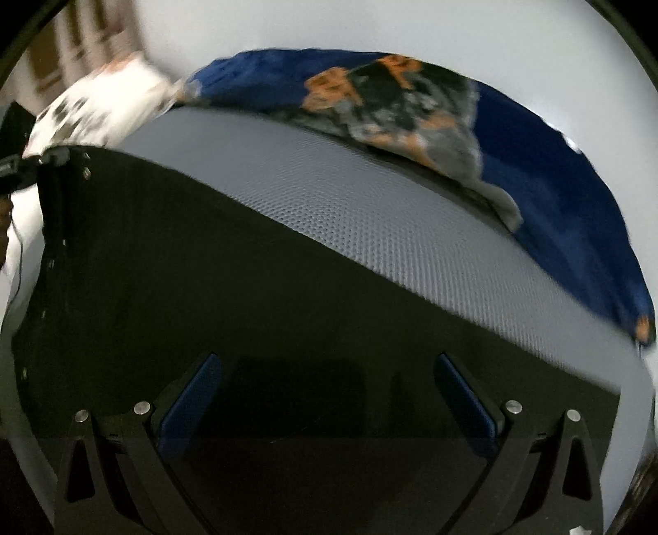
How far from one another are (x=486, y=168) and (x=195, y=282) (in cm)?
28.3

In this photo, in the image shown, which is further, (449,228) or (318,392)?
(449,228)

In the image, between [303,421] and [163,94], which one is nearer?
[303,421]

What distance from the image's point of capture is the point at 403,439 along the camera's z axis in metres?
0.14

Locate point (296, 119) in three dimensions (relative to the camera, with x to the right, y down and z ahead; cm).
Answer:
(-4.4, -22.6, 30.8)

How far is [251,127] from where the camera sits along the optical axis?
31.8 cm

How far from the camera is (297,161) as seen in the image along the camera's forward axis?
0.896 ft

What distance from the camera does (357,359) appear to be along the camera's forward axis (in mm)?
171

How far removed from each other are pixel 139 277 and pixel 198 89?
0.39 metres

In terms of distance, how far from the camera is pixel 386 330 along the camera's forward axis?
18.1 cm

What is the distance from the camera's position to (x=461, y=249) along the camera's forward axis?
0.713 feet

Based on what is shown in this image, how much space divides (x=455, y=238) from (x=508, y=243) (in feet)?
0.23

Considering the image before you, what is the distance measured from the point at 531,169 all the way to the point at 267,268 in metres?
0.26

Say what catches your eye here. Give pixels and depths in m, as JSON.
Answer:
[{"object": "grey bed", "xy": [370, 198], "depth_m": 0.245}, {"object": "black pants", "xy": [230, 288], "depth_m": 0.196}]

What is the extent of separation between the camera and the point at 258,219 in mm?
230

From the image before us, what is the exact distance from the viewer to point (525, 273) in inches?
8.09

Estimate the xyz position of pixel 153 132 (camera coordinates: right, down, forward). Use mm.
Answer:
(-345, -292, 353)

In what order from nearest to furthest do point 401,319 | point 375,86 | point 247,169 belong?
point 401,319 → point 375,86 → point 247,169
